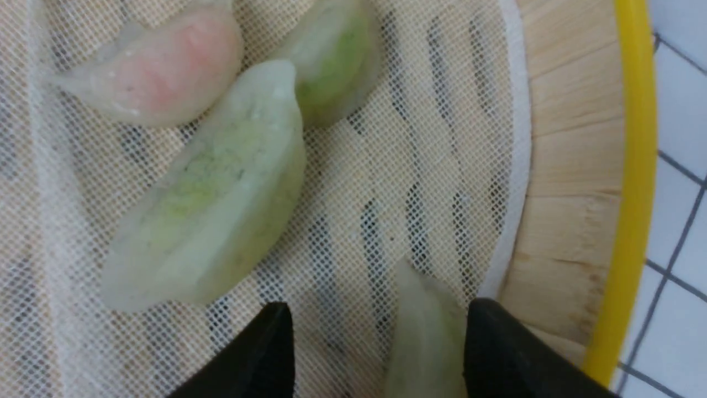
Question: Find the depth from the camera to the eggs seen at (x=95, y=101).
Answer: I don't see any eggs in this image.

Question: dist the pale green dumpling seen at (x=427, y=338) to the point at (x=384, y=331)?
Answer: The distance is about 13 millimeters.

